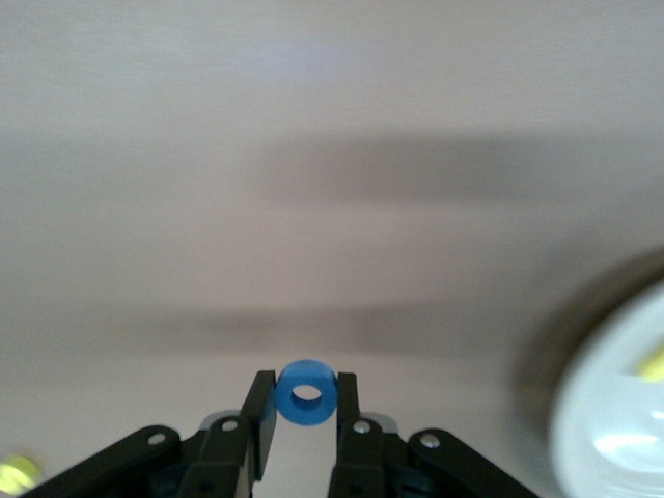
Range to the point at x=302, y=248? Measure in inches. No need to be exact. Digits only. 8
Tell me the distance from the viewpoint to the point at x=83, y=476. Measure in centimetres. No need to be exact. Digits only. 10
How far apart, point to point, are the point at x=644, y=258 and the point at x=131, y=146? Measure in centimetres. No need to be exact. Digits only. 27
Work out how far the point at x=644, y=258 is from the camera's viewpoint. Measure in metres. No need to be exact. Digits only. 0.21
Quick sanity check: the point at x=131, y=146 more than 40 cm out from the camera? Nope.
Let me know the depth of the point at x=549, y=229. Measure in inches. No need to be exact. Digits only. 8
